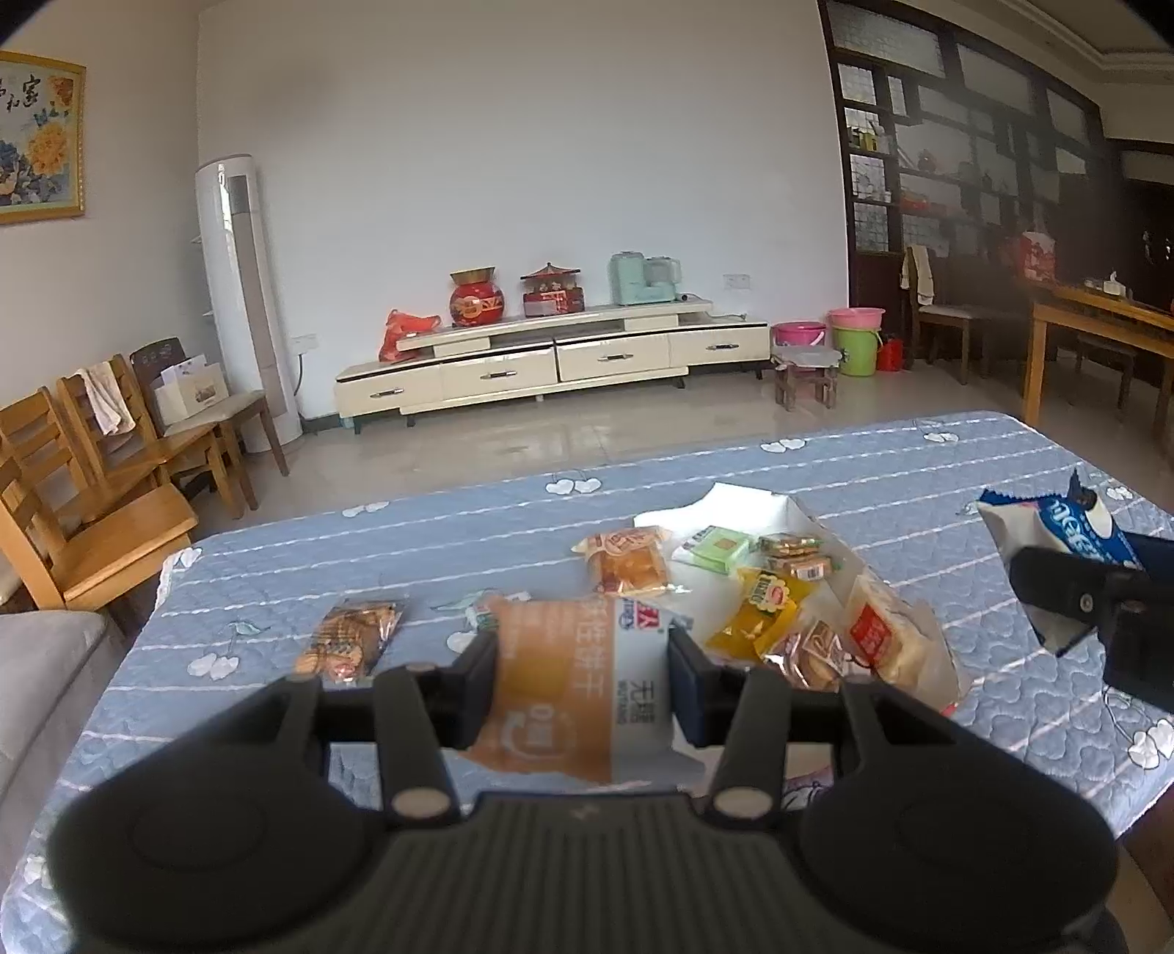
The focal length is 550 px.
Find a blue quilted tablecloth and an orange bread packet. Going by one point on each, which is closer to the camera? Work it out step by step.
Blue quilted tablecloth: at (881, 470), depth ~ 60.3 cm
Orange bread packet: at (628, 562), depth ~ 43.6 cm
Depths: 43.6 < 60.3
Closer to the camera: orange bread packet
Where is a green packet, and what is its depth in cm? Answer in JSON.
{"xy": [716, 549], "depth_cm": 46.2}
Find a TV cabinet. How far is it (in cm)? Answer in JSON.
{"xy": [558, 360], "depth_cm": 247.7}
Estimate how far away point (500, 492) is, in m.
0.65
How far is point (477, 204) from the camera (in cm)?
228.8
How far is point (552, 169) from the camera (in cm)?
224.8
